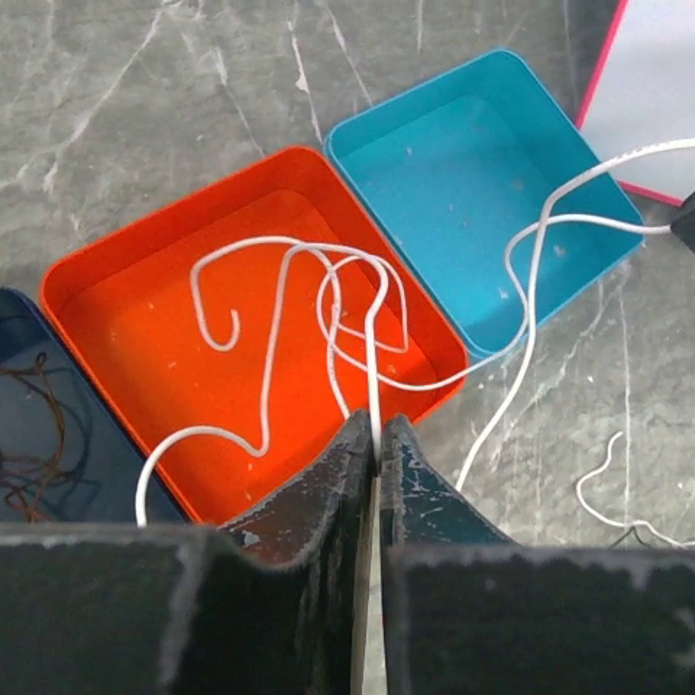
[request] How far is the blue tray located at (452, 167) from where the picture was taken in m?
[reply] 0.487
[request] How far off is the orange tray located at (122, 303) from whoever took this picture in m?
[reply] 0.381
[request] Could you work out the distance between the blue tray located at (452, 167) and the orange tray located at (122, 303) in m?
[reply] 0.261
